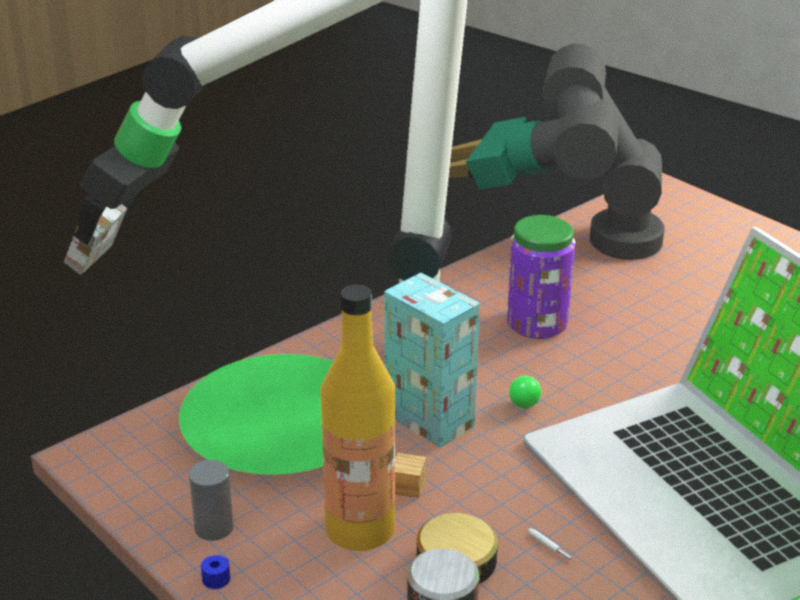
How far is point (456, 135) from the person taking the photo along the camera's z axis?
430.7 centimetres

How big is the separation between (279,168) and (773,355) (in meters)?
2.755

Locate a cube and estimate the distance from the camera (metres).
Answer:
(409, 475), 1.438 metres

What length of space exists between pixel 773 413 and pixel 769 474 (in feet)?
0.241

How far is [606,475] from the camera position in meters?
1.468

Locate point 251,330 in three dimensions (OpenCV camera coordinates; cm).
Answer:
(-38.0, 7.8, 330.0)

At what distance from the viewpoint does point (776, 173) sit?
4.075 meters

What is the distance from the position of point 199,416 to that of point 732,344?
64.9 centimetres

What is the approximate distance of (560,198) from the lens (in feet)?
12.877

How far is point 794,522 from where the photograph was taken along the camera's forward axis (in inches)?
55.16

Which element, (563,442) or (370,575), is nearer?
(370,575)

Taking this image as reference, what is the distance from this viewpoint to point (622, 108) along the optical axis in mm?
4501

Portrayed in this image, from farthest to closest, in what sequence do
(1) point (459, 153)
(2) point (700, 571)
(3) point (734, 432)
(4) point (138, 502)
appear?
(1) point (459, 153) → (3) point (734, 432) → (4) point (138, 502) → (2) point (700, 571)

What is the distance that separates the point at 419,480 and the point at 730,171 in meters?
2.904

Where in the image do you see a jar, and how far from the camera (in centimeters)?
[540, 276], 166.8 centimeters

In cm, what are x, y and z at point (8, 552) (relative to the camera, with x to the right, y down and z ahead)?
(-79.0, 51.0, 260.6)

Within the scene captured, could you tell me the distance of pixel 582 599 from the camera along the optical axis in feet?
4.331

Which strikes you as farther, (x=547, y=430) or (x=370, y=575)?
(x=547, y=430)

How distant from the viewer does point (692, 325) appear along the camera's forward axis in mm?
1756
